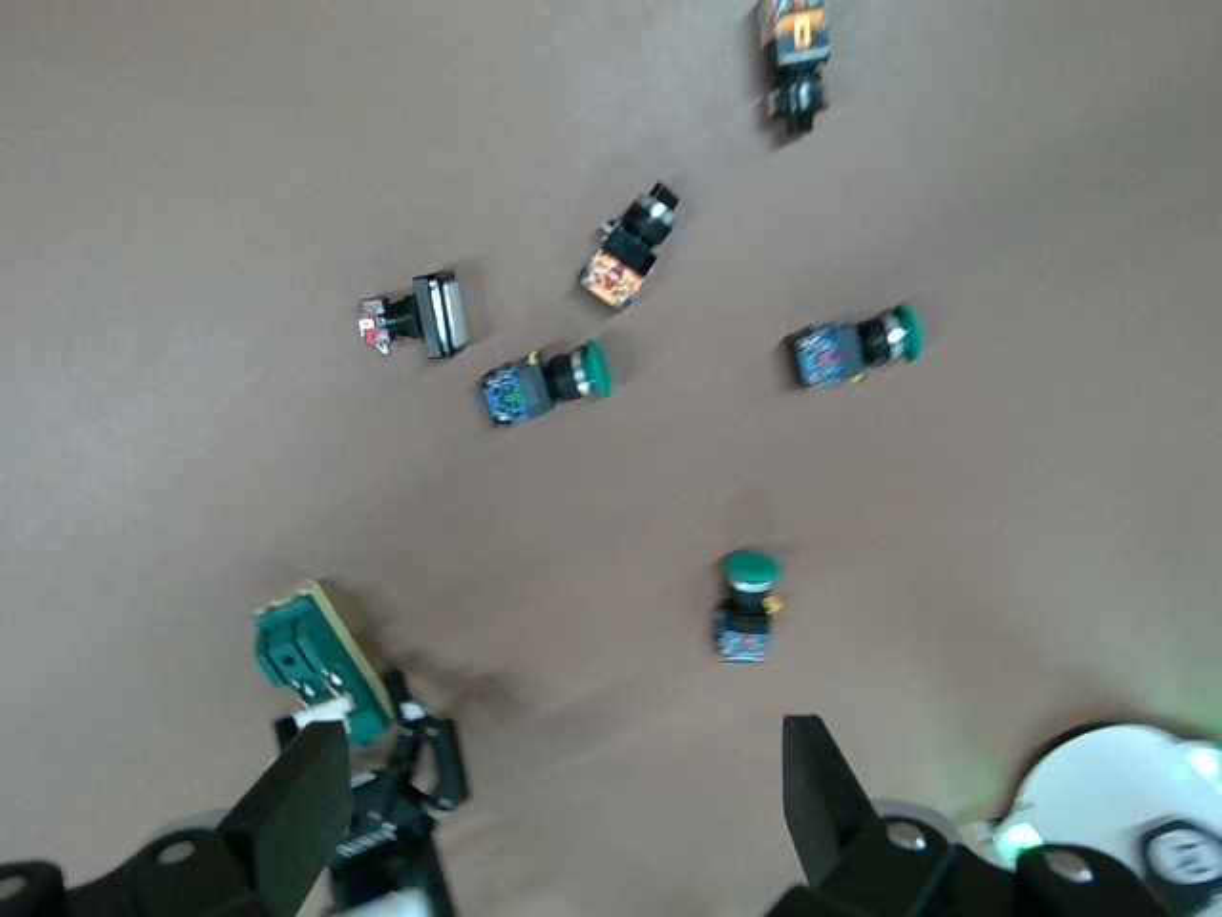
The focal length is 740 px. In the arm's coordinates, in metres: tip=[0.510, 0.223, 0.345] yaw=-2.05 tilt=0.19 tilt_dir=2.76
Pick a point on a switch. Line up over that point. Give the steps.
Switch: pixel (316, 660)
Where the gripper would land: (584, 395)
Gap right in the image ≈ -0.184 m
Gap up in the image ≈ -0.170 m
Image right, in the arm's axes = (cos(yaw), sin(yaw)) = (cos(-2.05), sin(-2.05)) = (-0.461, -0.887)
Image up, in the arm's axes = (-sin(yaw), cos(yaw)) = (0.887, -0.461)
Move = gap right × image right + gap up × image up = -0.184 × (-0.461, -0.887) + (-0.170) × (0.887, -0.461) = (-0.066, 0.242) m
Target = tip + move = (0.510, 0.223) + (-0.066, 0.242) = (0.444, 0.465) m
Length of the move = √((-0.066)² + 0.242²) = 0.251 m
Lined up to begin with (within 0.02 m)? 0.251 ≥ 0.02, so no
